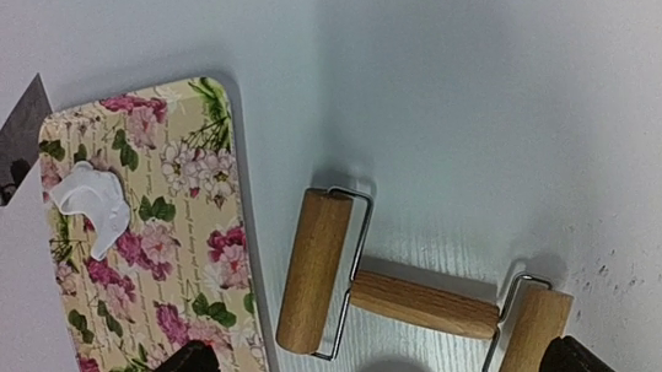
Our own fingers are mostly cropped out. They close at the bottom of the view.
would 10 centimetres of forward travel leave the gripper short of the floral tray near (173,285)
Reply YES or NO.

YES

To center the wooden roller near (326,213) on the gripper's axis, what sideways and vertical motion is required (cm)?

Move the gripper 3.5 centimetres left and 5.1 centimetres down.

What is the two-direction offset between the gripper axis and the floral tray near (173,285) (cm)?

To center the floral tray near (173,285) on the tool axis, the gripper moves 16.1 centimetres left and 12.9 centimetres down.

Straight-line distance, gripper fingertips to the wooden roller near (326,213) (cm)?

About 15.2 centimetres from the wooden roller near (326,213).

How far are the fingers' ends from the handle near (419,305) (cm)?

Around 14.7 centimetres to the handle near (419,305).

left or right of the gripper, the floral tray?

My answer: left.

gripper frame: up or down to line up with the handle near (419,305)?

For pointing at the handle near (419,305), the required vertical shift in the gripper's frame is down.

